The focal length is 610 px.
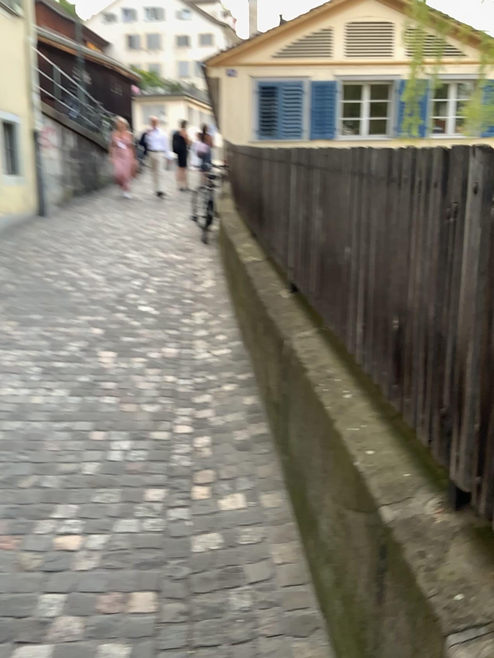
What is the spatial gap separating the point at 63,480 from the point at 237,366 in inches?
56.8

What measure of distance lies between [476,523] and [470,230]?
1.76ft

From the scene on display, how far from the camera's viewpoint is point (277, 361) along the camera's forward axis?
2.49 meters

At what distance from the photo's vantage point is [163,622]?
184 centimetres

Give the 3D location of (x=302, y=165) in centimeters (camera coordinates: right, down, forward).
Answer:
(21, -63, 234)

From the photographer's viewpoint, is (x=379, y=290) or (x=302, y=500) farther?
(x=302, y=500)

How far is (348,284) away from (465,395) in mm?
761

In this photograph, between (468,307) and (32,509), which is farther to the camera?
(32,509)

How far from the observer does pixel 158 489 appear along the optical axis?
251cm

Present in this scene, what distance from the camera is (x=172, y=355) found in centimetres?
398

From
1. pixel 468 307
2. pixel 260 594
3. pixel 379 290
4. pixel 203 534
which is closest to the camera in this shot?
pixel 468 307

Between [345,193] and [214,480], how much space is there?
1.37m

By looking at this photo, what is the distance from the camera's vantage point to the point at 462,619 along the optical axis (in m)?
0.94

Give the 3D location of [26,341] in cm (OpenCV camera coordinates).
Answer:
(-148, 8, 413)

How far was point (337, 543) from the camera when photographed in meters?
1.53

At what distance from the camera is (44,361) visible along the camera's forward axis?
380 centimetres

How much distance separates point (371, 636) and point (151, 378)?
2.49 meters

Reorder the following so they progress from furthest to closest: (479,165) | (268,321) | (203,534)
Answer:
(268,321) > (203,534) > (479,165)

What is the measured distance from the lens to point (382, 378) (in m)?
1.45

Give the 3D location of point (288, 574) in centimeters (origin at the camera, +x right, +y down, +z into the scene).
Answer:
(13, 79, 198)

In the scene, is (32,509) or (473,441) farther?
(32,509)

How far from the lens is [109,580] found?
201 cm

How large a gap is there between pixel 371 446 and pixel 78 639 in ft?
3.43
